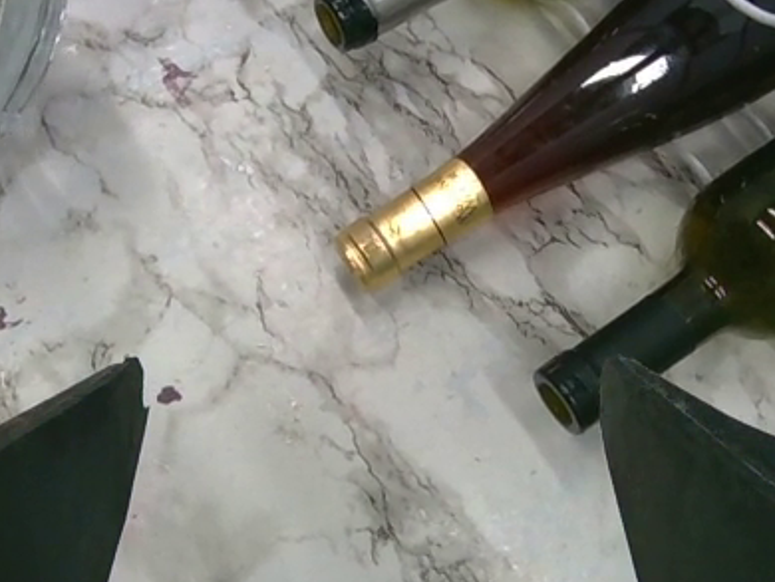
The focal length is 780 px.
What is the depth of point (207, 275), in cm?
33.9
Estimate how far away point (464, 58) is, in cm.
38.1
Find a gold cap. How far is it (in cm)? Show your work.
Position in the image: (430, 215)
Endpoints: (350, 267), (480, 183)
Apparent size = √((480 - 350)² + (267 - 183)²) = 155 px
Physical size ≈ 6.3 cm
Distance = focal length × physical size / apparent size = 780 × 6.3 / 155 = 31.7 cm
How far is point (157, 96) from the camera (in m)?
0.361
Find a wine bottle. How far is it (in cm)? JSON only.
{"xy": [674, 60], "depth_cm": 32.1}
